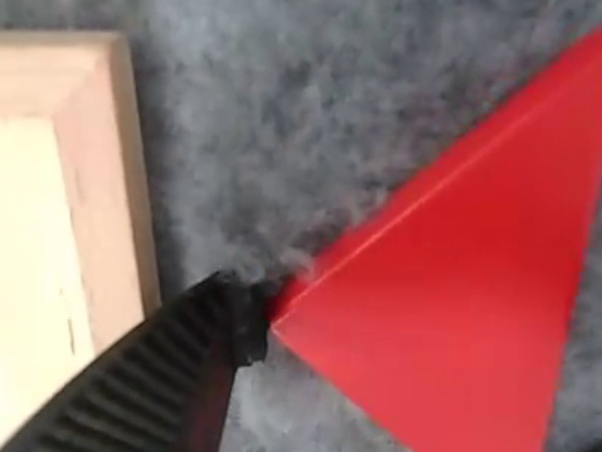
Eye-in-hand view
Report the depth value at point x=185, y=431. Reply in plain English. Maybe 8.8 cm.
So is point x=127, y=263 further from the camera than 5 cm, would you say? yes
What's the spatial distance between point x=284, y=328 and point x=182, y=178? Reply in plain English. About 3.0 cm, straight-line.
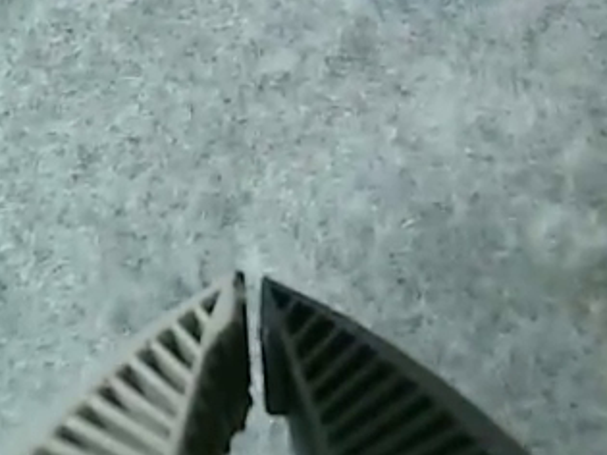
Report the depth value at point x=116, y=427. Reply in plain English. Maybe 9.9 cm.
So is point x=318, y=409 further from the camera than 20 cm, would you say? no
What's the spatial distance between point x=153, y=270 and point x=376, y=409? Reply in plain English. About 9.8 cm, straight-line.
